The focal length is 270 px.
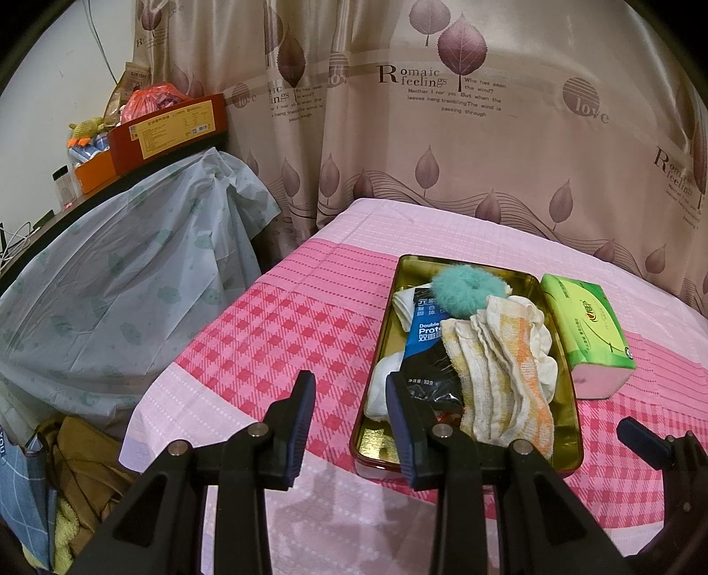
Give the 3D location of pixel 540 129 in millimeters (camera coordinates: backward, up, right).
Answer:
(-315, 312, 338)

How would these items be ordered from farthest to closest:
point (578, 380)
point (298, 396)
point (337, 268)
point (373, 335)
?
point (337, 268) > point (373, 335) > point (578, 380) > point (298, 396)

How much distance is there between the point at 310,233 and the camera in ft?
2.088

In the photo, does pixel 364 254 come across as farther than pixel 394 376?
Yes

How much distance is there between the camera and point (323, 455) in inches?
7.51

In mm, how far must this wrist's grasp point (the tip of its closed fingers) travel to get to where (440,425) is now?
61

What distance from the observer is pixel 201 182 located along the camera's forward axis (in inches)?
22.64

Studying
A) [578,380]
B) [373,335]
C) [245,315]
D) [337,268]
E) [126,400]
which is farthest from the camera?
[126,400]

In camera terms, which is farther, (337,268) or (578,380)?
(337,268)

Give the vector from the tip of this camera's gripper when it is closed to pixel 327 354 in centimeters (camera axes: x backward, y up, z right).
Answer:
(-13.7, -1.4, -2.2)

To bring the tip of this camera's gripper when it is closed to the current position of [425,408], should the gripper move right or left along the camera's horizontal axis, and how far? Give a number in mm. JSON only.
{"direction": "right", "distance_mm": 27}

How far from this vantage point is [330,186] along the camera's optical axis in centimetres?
51.8

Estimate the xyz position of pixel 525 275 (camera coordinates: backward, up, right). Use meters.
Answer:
(-0.274, 0.035, 0.209)

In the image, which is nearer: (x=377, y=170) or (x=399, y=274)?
(x=399, y=274)

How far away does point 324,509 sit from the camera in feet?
0.514

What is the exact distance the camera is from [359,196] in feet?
1.990

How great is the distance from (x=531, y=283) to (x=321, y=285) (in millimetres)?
264

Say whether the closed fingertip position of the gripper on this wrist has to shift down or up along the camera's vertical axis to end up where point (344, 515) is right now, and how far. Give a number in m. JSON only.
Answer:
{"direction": "down", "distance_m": 0.117}

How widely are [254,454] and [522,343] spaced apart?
186mm

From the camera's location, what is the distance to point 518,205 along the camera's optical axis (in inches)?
17.17

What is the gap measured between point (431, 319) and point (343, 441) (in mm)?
128

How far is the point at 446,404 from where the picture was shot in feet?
0.521

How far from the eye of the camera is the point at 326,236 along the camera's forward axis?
0.446 metres

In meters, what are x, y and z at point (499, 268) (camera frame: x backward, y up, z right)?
(-0.283, 0.043, 0.175)

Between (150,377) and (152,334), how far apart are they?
0.378 ft

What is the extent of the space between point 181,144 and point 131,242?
278 millimetres

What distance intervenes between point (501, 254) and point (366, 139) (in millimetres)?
360
